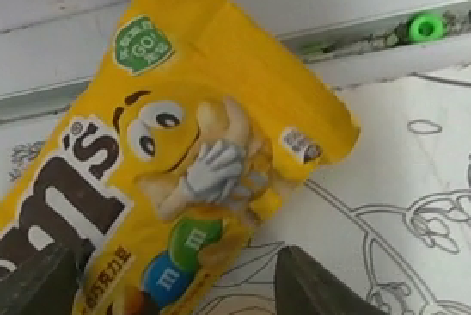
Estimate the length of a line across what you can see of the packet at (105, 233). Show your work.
Physical size ≈ 4.8 cm
Edges: (28, 170), (193, 306)
Size in pixels = √((193 − 28)² + (306 − 170)²) = 214 px
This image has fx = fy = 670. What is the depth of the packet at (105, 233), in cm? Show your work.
Depth = focal length × physical size / size in pixels = 670 × 4.8 / 214 = 15.0 cm
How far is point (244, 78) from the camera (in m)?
0.141
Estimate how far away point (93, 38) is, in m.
0.182
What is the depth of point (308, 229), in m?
0.153
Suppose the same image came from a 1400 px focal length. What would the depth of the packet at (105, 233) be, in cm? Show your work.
Depth = focal length × physical size / size in pixels = 1400 × 4.8 / 214 = 31.4 cm
